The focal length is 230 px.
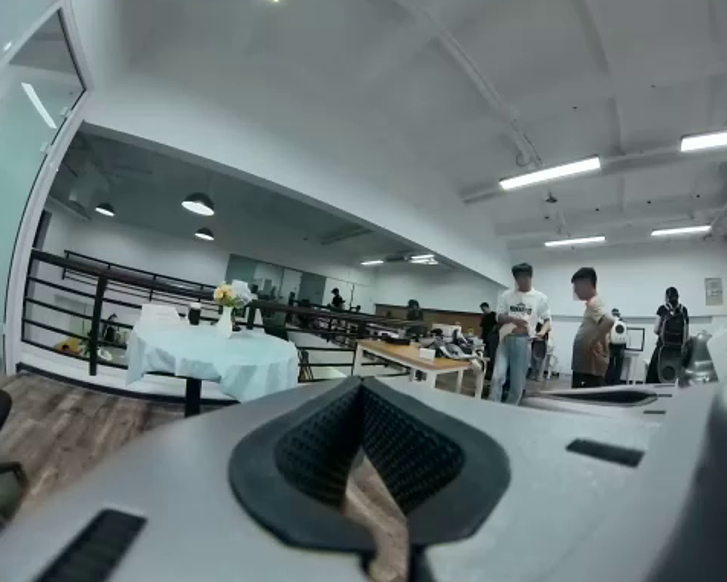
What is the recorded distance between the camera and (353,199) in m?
2.601

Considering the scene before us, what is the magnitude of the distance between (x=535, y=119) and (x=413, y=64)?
1.707 m

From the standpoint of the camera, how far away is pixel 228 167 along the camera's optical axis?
173.2 centimetres

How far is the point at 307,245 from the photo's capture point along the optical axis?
6416 mm

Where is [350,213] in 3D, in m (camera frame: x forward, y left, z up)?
(2.563, 0.150, 0.901)

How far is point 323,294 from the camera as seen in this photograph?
20.149ft

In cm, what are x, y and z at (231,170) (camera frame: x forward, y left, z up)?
(179.0, 123.2, 110.3)

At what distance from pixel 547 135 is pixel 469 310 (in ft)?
14.996

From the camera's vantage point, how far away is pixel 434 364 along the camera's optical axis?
5.598 feet

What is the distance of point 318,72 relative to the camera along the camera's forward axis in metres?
2.023

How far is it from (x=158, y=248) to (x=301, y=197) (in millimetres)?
4813

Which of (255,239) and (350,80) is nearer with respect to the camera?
(350,80)

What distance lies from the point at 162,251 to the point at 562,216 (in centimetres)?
894.1

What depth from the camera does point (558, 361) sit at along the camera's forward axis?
14.988ft

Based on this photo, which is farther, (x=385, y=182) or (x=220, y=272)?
(x=220, y=272)

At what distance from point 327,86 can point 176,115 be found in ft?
5.966

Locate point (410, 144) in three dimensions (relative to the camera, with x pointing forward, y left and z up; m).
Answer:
(3.135, -0.738, 2.272)

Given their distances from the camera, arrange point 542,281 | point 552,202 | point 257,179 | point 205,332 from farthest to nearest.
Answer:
1. point 542,281
2. point 552,202
3. point 257,179
4. point 205,332

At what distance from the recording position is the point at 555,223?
13.745ft

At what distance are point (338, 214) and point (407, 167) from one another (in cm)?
149.2

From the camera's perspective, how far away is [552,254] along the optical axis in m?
5.173

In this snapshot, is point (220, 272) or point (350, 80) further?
point (220, 272)

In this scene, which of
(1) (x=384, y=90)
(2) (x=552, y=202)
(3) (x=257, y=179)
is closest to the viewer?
(3) (x=257, y=179)
